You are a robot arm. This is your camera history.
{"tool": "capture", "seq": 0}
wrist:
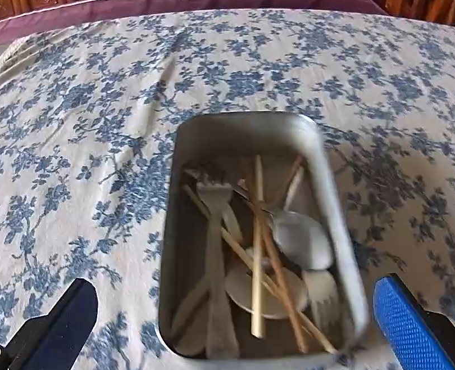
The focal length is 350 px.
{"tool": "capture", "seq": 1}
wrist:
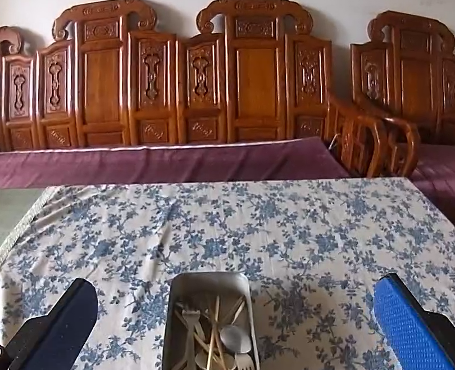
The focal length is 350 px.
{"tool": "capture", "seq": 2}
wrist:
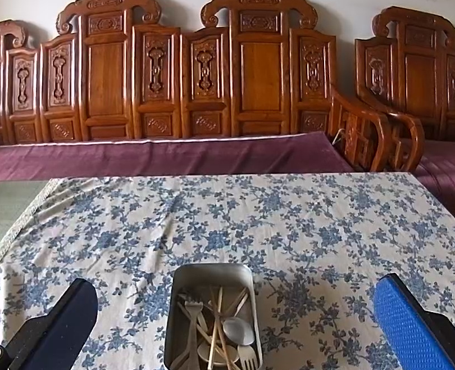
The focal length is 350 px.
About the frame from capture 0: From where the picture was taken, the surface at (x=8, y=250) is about 27cm away.
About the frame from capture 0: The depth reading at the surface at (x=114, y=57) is 50cm.
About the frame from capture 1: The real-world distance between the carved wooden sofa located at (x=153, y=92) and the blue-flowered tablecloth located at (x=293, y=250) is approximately 108cm.
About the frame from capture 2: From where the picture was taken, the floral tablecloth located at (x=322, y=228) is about 72cm away.
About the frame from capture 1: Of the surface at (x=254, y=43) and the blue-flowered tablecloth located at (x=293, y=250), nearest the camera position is the blue-flowered tablecloth located at (x=293, y=250).
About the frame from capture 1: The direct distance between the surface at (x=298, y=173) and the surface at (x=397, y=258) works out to 63cm.
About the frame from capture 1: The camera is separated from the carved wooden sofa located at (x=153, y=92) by 149cm.
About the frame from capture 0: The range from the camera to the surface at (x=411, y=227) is 28cm.
